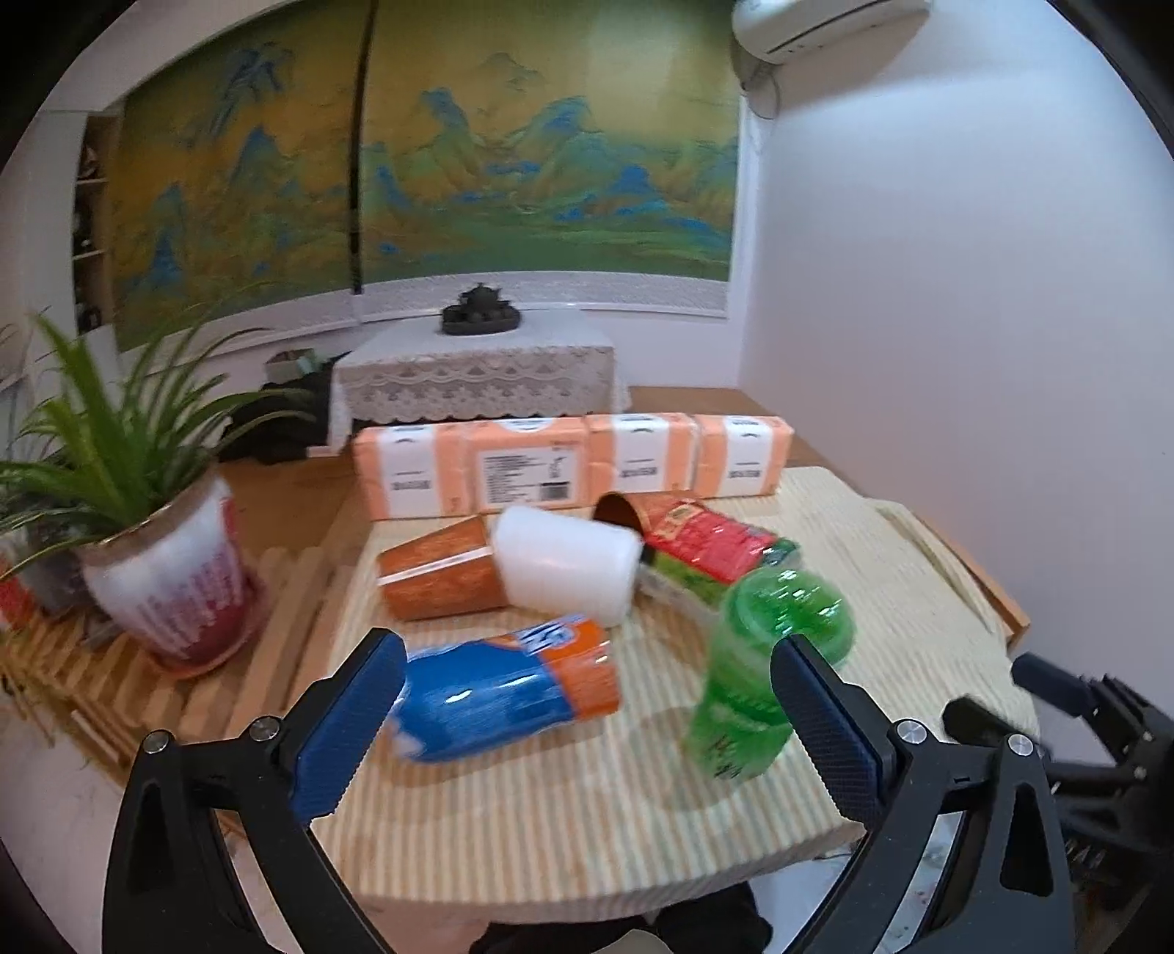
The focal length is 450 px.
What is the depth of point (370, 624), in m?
0.311
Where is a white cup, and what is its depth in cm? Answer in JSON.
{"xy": [565, 565], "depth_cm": 29.7}
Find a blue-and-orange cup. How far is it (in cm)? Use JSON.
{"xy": [499, 686], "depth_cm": 21.1}
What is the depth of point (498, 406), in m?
1.104
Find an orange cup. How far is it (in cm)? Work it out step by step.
Location: (440, 580)
Edges: (427, 534), (450, 616)
Span in pixels = √((450 − 427)² + (616 − 534)²) = 85 px
True span ≈ 6.1 cm
Depth = focal length × true span / span in pixels = 450 × 6.1 / 85 = 32.3 cm
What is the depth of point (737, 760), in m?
0.204
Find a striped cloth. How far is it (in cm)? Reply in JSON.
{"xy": [558, 822], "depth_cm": 19.9}
